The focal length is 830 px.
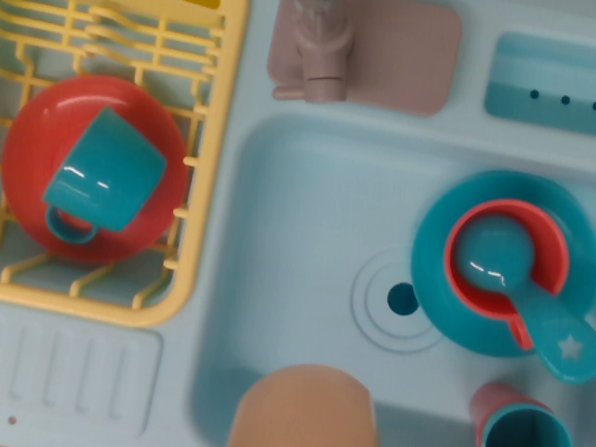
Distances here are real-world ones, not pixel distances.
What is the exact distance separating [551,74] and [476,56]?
0.060 metres

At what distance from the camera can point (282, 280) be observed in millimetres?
459

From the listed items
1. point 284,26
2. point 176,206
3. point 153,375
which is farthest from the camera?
point 176,206

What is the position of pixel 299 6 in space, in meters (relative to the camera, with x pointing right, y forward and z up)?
(0.000, 0.283, 0.074)

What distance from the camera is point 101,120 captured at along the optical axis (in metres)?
0.402

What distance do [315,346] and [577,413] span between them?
14.4 centimetres

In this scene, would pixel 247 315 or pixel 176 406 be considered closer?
pixel 176 406

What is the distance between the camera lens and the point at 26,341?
0.408 m

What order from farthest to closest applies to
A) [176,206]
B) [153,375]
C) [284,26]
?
1. [176,206]
2. [153,375]
3. [284,26]

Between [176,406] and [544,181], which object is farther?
[544,181]

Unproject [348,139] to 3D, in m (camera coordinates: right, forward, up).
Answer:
(0.027, 0.448, 0.045)

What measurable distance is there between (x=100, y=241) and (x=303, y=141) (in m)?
0.122

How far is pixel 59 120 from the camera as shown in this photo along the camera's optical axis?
44.0 cm

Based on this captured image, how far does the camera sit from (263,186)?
1.480ft

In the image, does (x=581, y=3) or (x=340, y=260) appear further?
(x=340, y=260)

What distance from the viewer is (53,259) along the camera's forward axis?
449 millimetres

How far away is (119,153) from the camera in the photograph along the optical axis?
0.404 m

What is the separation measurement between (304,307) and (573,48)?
0.192m

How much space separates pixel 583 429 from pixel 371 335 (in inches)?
4.69

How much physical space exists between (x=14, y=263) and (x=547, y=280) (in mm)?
271

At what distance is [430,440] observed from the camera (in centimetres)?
45.5

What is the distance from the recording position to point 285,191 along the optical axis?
1.496ft

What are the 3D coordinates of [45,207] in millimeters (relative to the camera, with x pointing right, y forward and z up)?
(-133, 442, 8)
